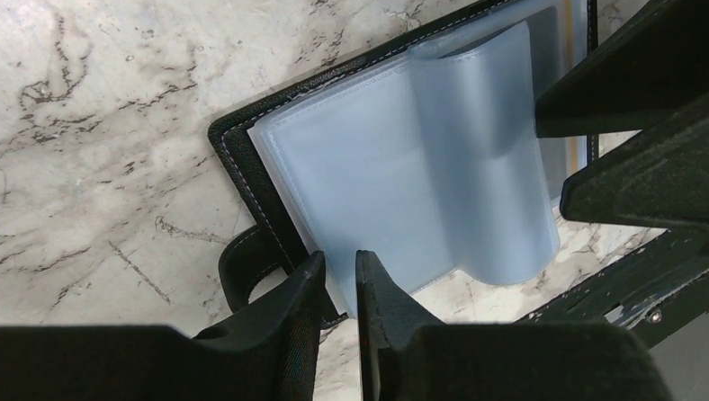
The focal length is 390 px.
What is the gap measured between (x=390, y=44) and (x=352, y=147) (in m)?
0.038

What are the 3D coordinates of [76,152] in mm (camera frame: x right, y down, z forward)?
(-83, -14, 117)

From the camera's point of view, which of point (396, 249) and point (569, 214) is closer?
point (569, 214)

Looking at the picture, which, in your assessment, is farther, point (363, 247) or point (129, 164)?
point (363, 247)

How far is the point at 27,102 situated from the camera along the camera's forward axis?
0.355ft

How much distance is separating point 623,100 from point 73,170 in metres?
0.180

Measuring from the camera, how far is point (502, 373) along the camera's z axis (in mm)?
31

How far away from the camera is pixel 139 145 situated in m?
0.122

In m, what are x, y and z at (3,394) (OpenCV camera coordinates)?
(-0.027, 0.015, 0.030)

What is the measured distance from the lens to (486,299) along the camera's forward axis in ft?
0.709

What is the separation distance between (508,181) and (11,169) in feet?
0.518

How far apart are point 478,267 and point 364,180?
64 millimetres

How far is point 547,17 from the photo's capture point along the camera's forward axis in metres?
0.145

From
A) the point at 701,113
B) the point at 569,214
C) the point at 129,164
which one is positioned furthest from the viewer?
the point at 129,164

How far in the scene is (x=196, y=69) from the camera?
12.0 centimetres

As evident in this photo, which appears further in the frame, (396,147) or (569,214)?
(396,147)

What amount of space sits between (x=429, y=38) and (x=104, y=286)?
0.469ft

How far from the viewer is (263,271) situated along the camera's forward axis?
149 mm

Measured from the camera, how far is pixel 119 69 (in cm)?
11.3

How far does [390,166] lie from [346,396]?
13.4 cm

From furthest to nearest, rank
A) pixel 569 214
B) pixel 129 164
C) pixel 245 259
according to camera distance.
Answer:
pixel 245 259 → pixel 129 164 → pixel 569 214

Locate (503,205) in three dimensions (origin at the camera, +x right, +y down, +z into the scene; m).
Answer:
(0.056, 0.002, 0.145)

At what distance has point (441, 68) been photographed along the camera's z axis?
13.1 centimetres
